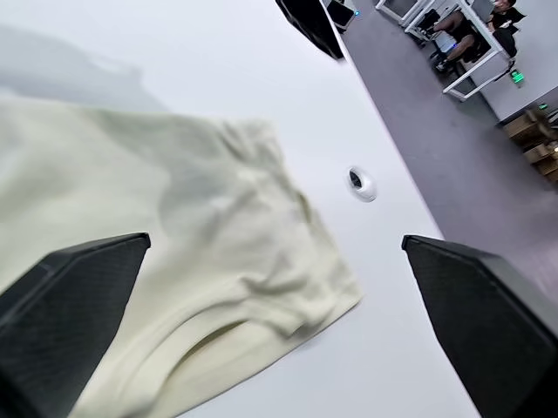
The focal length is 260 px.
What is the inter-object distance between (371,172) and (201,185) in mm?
272

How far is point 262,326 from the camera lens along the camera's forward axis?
0.700 feet

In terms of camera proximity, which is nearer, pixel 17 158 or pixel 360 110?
pixel 17 158

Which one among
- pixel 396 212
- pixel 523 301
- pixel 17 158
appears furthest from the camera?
pixel 396 212

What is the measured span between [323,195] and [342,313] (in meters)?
0.14

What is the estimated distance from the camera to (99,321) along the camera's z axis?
0.07 m

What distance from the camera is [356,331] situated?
26.1 centimetres

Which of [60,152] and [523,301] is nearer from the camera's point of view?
[523,301]

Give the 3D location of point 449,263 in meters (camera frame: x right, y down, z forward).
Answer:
(0.046, 0.011, 0.071)

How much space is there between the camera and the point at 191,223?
0.715 ft

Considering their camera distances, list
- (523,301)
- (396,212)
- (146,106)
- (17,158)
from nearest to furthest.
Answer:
(523,301) → (17,158) → (146,106) → (396,212)

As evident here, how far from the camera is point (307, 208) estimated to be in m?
0.30

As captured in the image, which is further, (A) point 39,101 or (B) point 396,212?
(B) point 396,212

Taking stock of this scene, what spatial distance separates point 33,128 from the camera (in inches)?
7.09

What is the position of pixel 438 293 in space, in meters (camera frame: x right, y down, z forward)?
(0.047, 0.020, 0.077)

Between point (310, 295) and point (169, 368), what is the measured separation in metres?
0.13

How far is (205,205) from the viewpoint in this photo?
232 mm

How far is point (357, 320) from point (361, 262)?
67mm

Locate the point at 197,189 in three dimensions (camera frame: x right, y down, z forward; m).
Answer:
(-0.072, -0.031, 0.235)

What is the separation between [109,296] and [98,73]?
24.3 cm

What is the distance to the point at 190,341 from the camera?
0.594 ft

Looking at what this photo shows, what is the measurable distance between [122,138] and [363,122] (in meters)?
0.39

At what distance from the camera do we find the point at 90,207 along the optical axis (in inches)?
7.17
